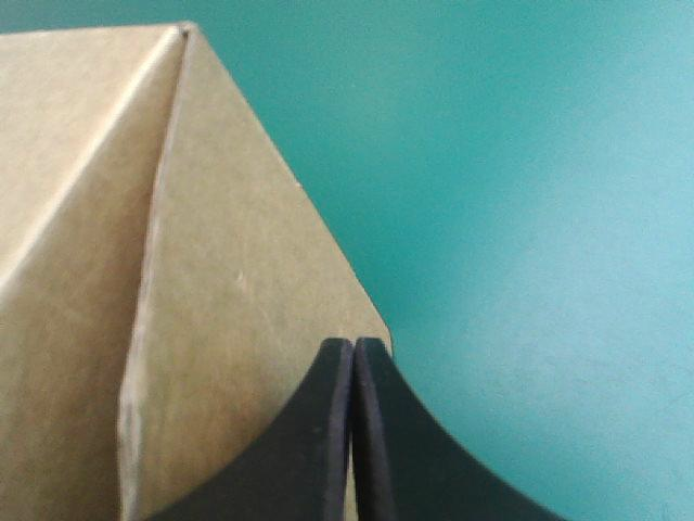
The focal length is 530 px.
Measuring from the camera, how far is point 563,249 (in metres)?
0.251

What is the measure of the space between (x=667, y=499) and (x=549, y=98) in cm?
18.7

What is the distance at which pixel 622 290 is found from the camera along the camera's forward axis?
23.6 centimetres

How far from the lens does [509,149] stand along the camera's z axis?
0.275 metres

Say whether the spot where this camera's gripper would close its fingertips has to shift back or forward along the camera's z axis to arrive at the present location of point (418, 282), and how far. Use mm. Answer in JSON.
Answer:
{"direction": "forward", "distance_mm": 145}

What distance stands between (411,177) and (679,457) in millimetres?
170

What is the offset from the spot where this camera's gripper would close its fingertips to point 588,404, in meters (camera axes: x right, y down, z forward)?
(0.100, 0.039, 0.104)

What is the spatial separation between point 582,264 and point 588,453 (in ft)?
0.263

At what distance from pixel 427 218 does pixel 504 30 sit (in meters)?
0.116

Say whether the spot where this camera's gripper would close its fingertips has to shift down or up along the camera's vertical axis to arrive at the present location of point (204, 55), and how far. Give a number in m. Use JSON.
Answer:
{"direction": "up", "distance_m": 0.071}

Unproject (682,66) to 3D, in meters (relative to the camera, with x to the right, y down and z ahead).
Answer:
(0.161, -0.081, 0.259)

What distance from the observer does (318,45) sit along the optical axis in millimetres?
338

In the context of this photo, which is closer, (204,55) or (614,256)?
(204,55)

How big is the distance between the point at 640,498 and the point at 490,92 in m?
0.199

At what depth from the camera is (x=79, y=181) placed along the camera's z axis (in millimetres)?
85

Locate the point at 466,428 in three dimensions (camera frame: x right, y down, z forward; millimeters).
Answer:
(53, 85, 238)

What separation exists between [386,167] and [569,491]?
0.174 m

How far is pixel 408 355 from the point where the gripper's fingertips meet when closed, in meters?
0.140

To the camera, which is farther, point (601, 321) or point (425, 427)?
point (601, 321)

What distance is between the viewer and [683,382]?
0.218 meters

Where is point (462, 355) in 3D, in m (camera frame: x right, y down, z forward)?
(0.054, 0.056, 0.249)

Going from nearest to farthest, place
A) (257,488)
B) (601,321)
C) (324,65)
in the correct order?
(257,488) < (601,321) < (324,65)

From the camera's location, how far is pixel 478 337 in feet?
0.819

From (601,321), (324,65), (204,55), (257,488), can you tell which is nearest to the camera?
(257,488)

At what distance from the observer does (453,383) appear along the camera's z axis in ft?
0.808

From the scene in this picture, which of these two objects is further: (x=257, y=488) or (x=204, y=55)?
(x=204, y=55)

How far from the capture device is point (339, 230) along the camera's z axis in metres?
0.291
